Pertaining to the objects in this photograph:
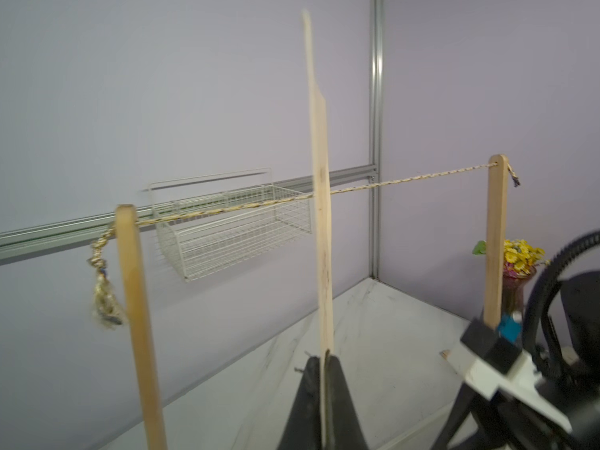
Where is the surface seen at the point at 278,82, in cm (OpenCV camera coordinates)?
(-4.6, -31.1, 62.5)

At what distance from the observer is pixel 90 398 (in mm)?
539

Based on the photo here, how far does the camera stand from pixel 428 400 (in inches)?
20.95

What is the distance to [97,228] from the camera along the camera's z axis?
47.9 cm

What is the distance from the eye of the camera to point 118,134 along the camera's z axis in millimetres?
476

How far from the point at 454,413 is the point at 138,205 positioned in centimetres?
55.3

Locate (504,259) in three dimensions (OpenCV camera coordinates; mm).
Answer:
(459, 71, 556)

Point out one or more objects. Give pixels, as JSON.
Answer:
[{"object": "bare string", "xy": [405, 180]}]

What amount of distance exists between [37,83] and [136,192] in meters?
0.182

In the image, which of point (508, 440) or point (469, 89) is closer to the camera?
point (508, 440)

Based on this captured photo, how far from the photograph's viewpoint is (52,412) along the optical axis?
509mm

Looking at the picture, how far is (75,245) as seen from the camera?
1.559ft

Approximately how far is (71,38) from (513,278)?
89.3 cm

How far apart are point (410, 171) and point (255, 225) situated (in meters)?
0.534

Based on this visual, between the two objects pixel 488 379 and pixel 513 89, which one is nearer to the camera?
pixel 488 379

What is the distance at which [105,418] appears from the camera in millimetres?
561

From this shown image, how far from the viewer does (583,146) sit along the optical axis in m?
0.513

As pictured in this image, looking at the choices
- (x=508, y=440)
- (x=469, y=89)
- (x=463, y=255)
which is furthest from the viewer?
(x=463, y=255)
